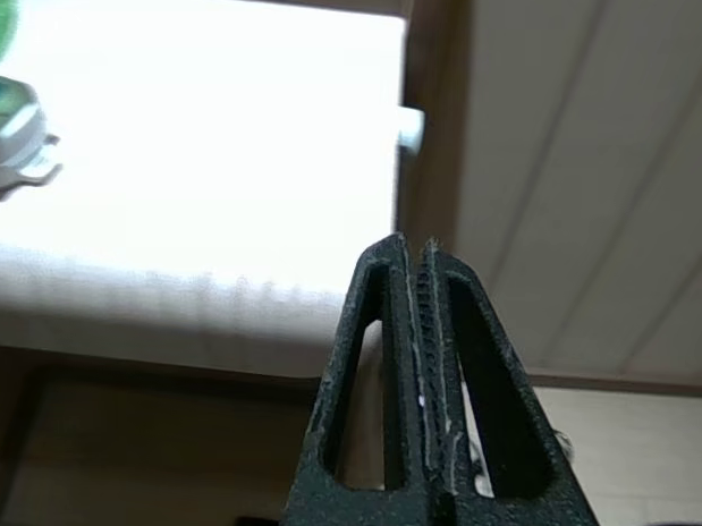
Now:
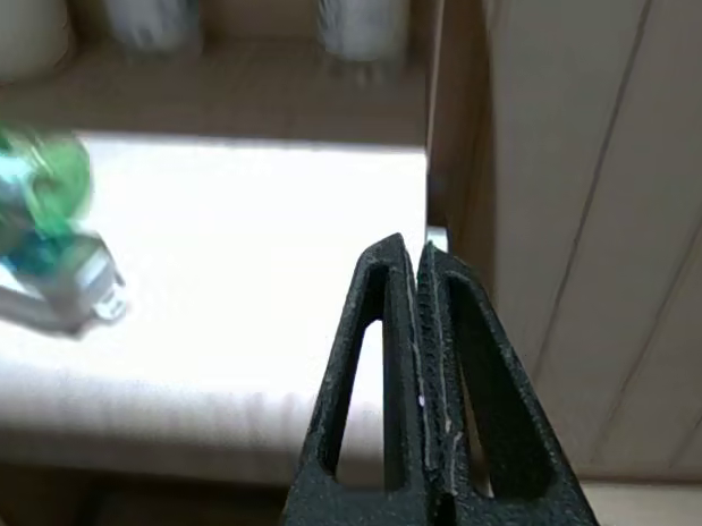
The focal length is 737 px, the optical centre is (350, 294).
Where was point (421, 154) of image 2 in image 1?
[398, 18]
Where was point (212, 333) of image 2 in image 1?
[158, 202]
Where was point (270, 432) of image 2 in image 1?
[219, 315]
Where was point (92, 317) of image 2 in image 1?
[18, 178]
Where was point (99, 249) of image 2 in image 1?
[28, 101]
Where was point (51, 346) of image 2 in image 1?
out of view
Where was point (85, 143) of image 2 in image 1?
out of view
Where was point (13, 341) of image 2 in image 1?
out of view
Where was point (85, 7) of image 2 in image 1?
out of view
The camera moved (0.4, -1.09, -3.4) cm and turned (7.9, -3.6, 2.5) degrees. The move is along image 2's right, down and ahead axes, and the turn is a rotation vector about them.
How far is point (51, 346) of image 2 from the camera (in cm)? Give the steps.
In image 1: out of view, so can't triangulate
Depth by eye ≈ 33.1 cm
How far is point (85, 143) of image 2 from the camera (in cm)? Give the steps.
In image 1: out of view, so can't triangulate
Depth by eye ≈ 45.1 cm
